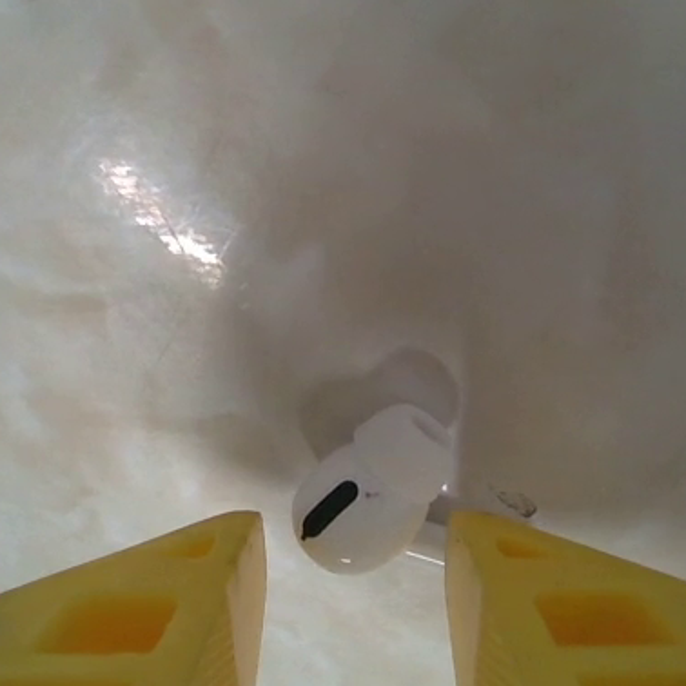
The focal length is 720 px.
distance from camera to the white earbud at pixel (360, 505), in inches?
3.4 inches

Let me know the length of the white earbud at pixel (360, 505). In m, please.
0.023 metres

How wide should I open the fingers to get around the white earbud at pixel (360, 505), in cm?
1.5 centimetres

